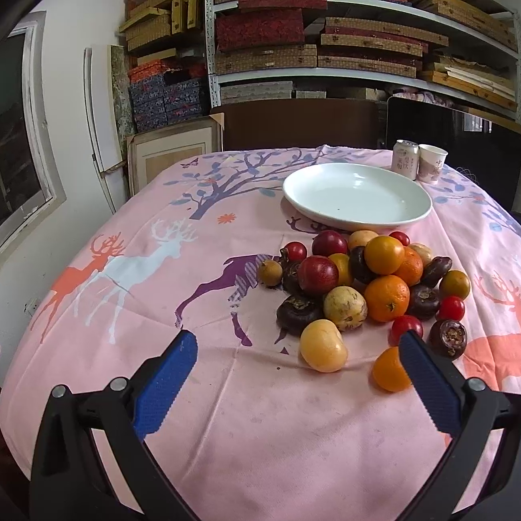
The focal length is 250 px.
How far should the jaws open to grab the large yellow fruit at 324,351? Tell me briefly.
Approximately 33 mm.
Which of these two is further from the camera: the paper cup, the small orange at 386,295? Tell me briefly.
Farther: the paper cup
